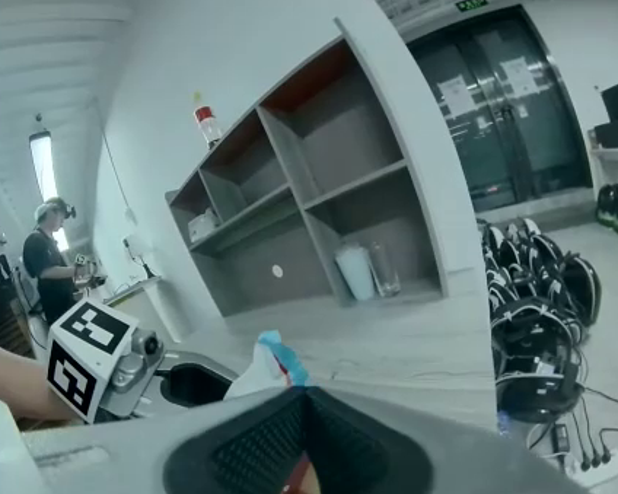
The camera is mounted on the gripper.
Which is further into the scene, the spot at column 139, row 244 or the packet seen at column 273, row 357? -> spot at column 139, row 244
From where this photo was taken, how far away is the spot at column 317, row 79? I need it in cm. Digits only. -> 46.9
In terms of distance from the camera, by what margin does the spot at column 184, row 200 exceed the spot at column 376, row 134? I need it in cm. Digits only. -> 37.3
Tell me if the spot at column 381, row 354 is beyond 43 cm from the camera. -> Nope
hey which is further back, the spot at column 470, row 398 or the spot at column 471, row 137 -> spot at column 471, row 137
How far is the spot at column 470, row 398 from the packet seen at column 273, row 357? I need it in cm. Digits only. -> 22.5
